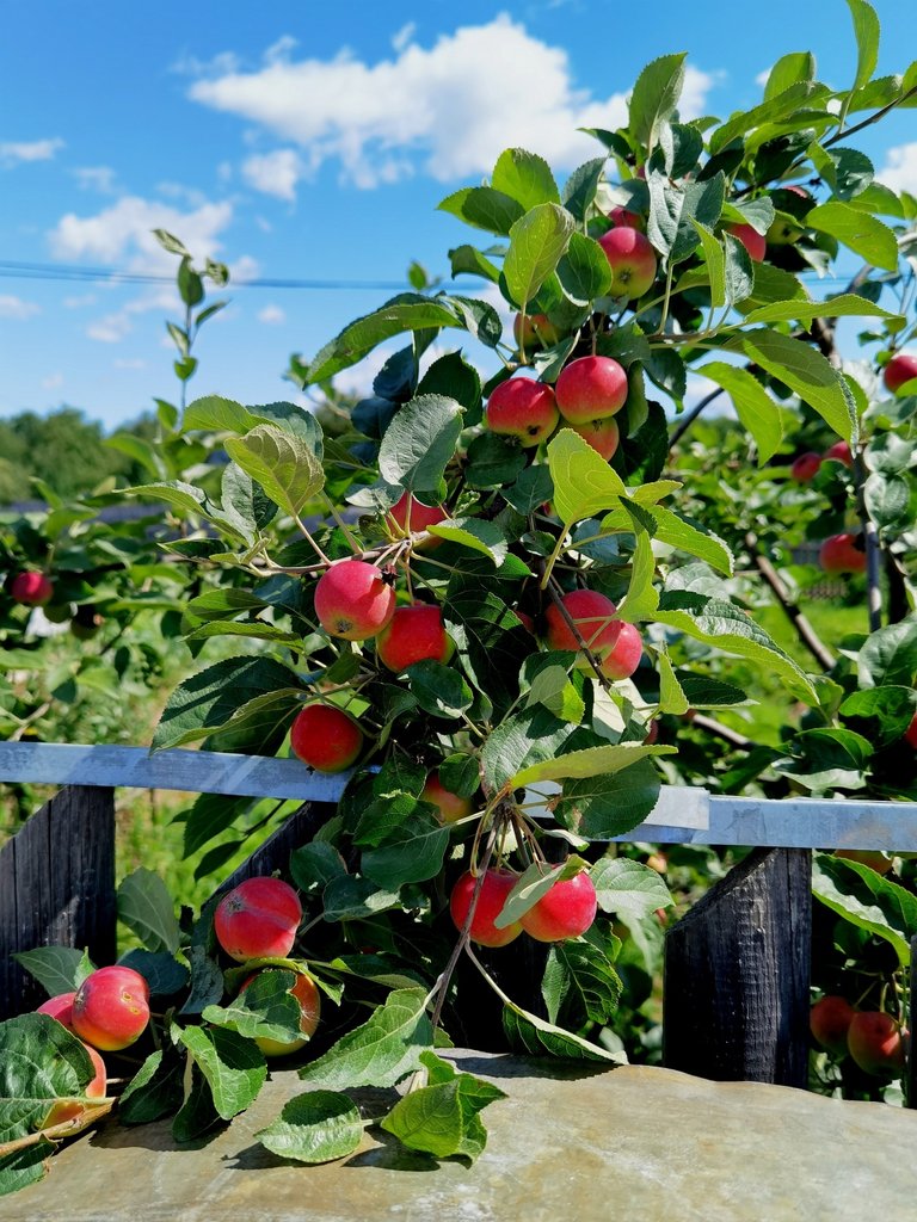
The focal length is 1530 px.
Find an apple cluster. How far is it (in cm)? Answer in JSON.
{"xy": [860, 1035], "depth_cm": 96.7}
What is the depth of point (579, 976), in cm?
81.3
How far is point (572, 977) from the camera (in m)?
0.815
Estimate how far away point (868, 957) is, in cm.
98.9
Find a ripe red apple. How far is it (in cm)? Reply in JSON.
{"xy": [258, 919], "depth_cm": 78.2}
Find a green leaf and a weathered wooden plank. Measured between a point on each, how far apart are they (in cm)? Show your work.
Green leaf: at (731, 635), depth ≈ 78.3 cm
Weathered wooden plank: at (744, 974), depth ≈ 82.1 cm
Gap across the image ≈ 18.3 cm
Depth gap = 82.1 - 78.3 = 3.8 cm
Total distance = sqrt(gap across the image^2 + depth gap^2) = sqrt(18.3^2 + 3.8^2) = 18.7 cm
